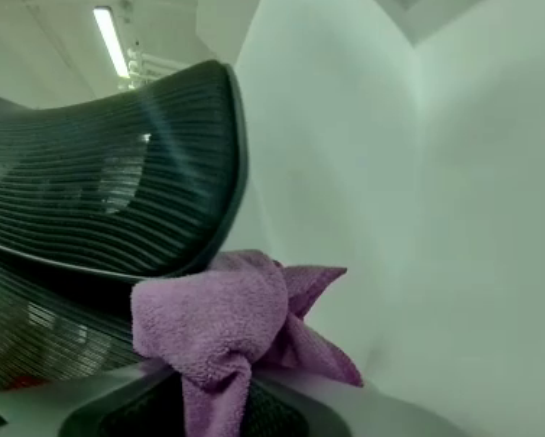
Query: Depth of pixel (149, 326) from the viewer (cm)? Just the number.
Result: 7.1
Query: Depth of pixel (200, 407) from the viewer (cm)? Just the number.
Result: 6.6
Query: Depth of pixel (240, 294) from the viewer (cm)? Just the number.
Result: 8.4
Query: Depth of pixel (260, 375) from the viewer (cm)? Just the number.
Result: 7.5
